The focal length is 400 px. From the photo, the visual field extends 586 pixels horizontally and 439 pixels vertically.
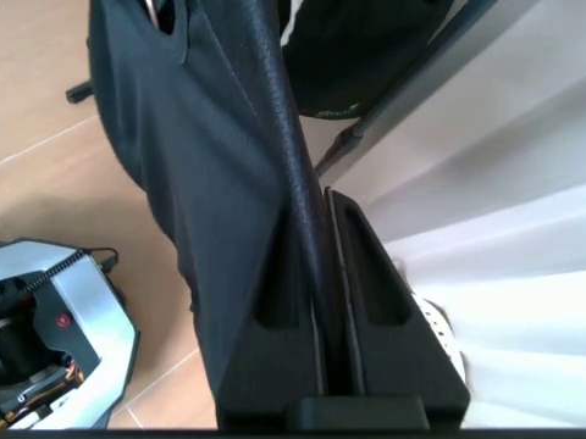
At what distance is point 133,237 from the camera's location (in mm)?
1203

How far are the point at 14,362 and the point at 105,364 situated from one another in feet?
0.616

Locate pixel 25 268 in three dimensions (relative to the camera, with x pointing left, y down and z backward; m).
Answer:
(0.604, 0.111, -0.866)

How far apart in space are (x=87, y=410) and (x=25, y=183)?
2.224 feet

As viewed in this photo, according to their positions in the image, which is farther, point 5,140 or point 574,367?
point 5,140

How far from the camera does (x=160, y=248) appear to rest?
48.36 inches

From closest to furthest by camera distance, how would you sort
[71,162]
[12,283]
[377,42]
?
[377,42]
[12,283]
[71,162]

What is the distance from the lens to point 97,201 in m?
1.189

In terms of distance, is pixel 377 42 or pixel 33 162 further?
pixel 33 162

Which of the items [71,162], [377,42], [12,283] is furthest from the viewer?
[71,162]

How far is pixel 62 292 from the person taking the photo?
0.886m

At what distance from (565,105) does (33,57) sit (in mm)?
1419

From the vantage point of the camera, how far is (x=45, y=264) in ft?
2.883

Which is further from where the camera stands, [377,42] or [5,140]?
[5,140]

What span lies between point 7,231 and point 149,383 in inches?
23.67

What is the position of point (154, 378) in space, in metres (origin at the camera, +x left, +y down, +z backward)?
(0.414, 0.475, -1.159)

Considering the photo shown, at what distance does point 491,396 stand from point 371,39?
1.076 meters

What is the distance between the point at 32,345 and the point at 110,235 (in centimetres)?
39.7

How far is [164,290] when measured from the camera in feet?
3.971

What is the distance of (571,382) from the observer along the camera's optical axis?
32.66 inches

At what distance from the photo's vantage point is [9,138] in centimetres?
114.9

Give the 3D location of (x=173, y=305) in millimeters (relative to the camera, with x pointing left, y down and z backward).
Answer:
(373, 268, -1219)

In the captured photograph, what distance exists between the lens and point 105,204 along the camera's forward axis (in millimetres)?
1195
